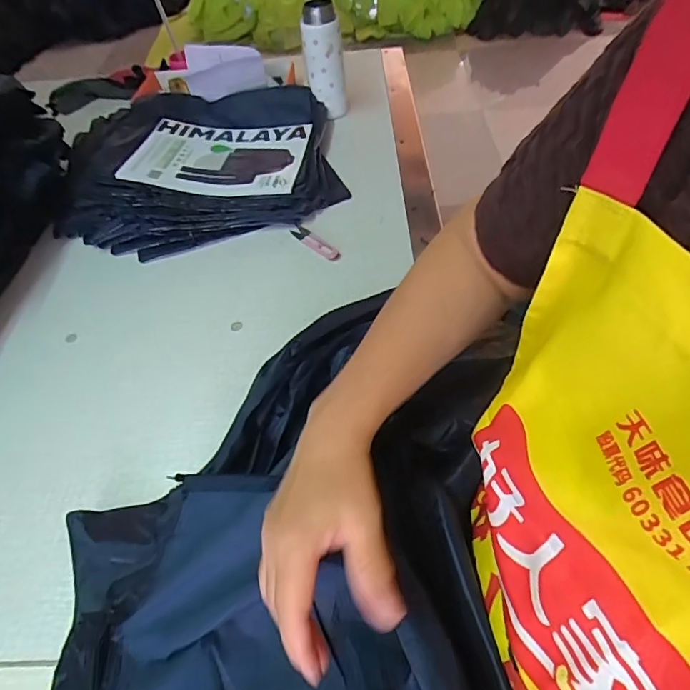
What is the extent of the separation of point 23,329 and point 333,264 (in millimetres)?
429

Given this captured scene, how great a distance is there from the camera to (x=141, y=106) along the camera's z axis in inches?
35.93

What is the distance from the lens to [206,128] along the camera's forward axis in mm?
885

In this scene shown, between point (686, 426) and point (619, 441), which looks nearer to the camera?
point (686, 426)

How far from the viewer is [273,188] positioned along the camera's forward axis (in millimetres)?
768

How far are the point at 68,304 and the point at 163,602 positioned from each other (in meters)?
0.458

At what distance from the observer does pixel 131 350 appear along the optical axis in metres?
0.631

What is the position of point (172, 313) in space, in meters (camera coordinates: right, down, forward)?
(-0.231, -0.043, 0.656)

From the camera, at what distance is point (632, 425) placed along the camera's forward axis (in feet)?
0.649

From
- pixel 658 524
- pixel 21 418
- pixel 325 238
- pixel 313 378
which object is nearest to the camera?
pixel 658 524

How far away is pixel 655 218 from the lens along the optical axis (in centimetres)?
19.7

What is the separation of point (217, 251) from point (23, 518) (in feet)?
1.358

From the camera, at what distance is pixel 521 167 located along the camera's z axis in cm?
30.0

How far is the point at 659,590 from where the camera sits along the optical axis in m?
0.175

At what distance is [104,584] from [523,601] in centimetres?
36.8

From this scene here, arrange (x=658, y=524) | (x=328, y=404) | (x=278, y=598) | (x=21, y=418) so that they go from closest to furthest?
(x=658, y=524) < (x=278, y=598) < (x=328, y=404) < (x=21, y=418)

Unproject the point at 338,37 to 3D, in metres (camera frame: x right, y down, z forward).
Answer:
(-0.011, -0.544, 0.865)

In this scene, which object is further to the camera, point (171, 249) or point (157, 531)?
point (171, 249)

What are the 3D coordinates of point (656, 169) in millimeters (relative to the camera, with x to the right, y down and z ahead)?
(126, -71, 198)

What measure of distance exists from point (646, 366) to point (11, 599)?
0.537m

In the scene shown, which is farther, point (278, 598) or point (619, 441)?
point (278, 598)

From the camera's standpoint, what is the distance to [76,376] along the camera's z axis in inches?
24.08

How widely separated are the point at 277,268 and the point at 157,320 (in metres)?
0.176
